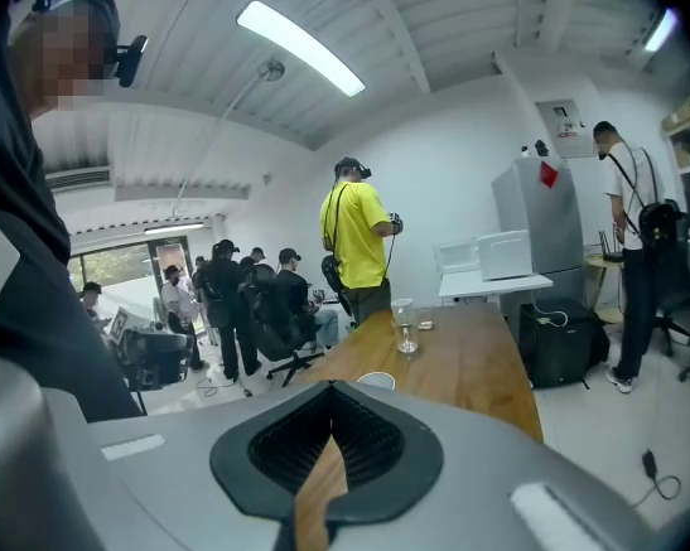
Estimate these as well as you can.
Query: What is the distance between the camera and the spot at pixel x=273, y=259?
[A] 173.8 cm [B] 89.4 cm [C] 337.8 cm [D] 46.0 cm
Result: C
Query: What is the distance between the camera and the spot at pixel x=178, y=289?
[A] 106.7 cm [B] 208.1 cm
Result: B
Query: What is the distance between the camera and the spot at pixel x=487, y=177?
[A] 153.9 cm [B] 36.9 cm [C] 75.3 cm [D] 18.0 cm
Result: A
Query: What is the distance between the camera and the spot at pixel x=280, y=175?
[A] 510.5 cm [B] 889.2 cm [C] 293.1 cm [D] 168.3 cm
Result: C
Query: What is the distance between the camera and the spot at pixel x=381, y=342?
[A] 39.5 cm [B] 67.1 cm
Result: B
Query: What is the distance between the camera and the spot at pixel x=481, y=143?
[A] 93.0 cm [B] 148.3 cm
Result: B
